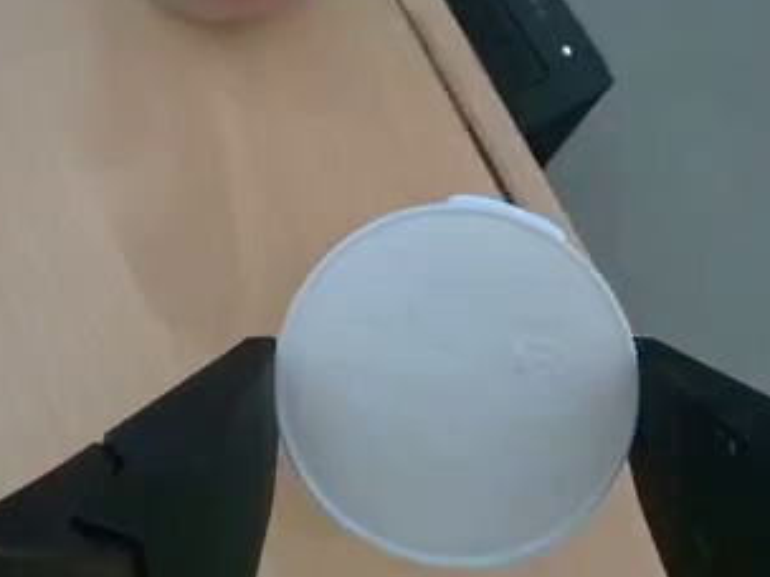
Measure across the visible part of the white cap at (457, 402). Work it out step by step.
True size ≈ 4.5 cm
Edge pixels: (457, 198), (457, 565)
Apparent size = 565 - 198 = 367 px
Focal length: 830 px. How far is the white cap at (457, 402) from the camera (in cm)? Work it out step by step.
Depth = focal length × true size / apparent size = 830 × 4.5 / 367 = 10.2 cm
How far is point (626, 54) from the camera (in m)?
1.21
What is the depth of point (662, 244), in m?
1.16
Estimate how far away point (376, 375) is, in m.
0.10
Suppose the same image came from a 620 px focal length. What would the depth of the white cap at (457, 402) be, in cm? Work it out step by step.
Depth = focal length × true size / apparent size = 620 × 4.5 / 367 = 7.6 cm
